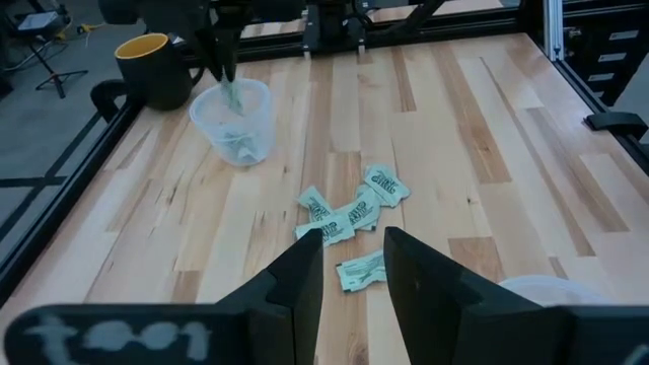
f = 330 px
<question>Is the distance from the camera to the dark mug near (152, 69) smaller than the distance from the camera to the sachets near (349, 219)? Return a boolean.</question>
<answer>false</answer>
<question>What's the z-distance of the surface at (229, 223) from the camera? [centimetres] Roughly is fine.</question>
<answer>roughly 40 cm</answer>
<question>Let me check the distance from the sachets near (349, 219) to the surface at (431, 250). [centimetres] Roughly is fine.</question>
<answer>roughly 29 cm</answer>
